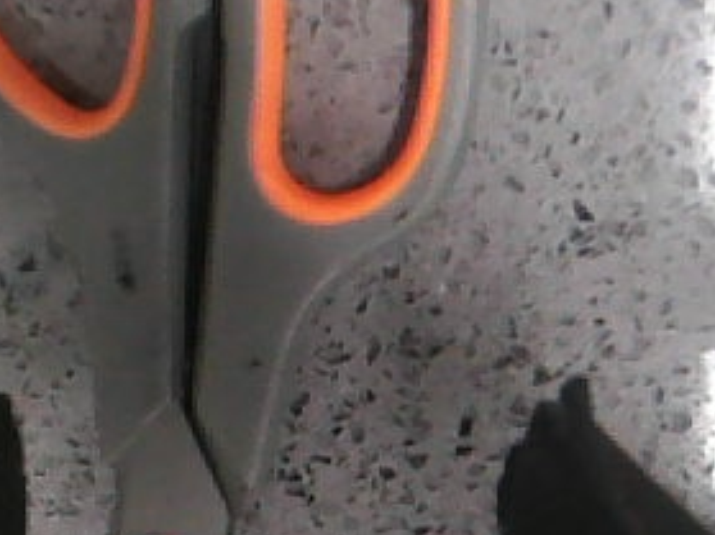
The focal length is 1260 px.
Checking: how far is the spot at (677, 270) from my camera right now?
17.1 centimeters
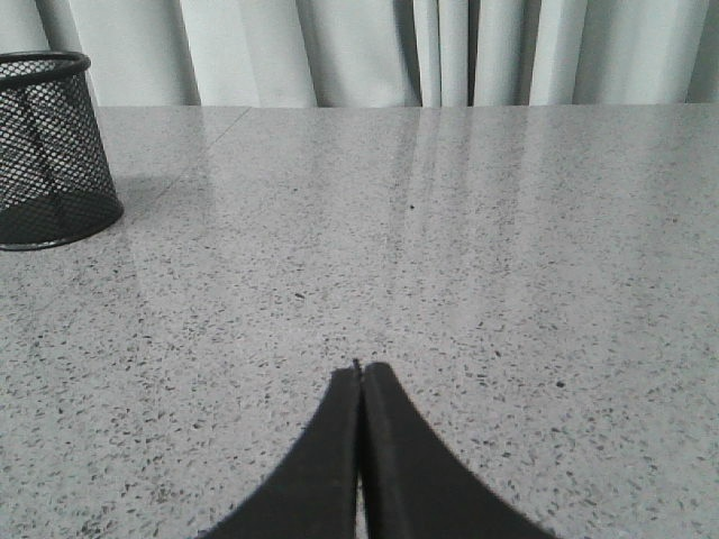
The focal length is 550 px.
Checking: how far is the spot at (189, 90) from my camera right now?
62.7 centimeters
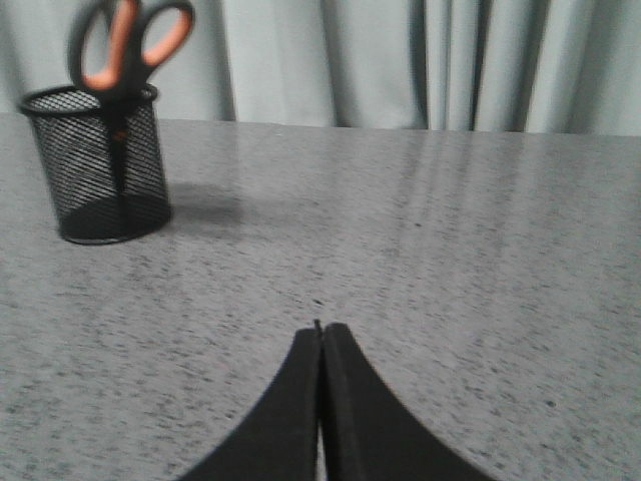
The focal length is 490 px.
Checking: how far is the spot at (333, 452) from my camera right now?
8.2 centimeters
